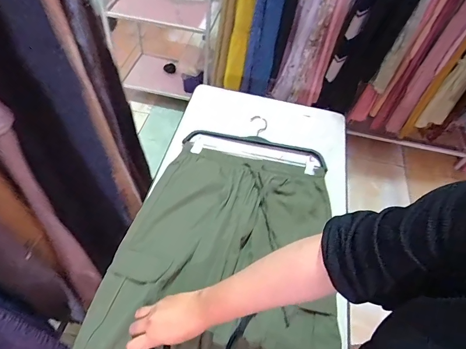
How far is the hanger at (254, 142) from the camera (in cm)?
84.9
